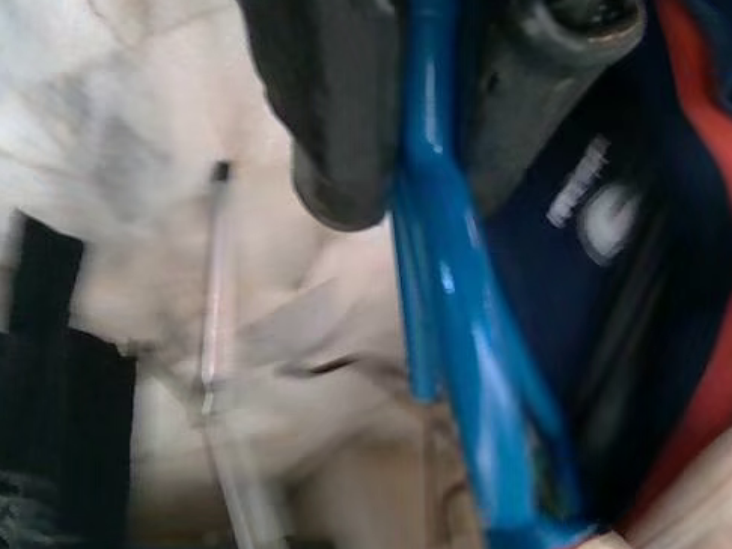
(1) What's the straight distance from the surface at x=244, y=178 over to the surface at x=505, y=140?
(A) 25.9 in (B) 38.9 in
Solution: B
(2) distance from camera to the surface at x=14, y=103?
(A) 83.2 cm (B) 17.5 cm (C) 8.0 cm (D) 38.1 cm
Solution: A
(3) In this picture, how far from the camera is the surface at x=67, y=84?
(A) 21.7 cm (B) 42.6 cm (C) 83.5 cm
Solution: C
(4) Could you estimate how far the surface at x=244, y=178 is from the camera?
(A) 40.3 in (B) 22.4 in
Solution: A
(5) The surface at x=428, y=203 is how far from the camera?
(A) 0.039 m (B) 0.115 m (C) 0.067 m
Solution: C
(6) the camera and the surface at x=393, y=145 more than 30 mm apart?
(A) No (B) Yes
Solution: B
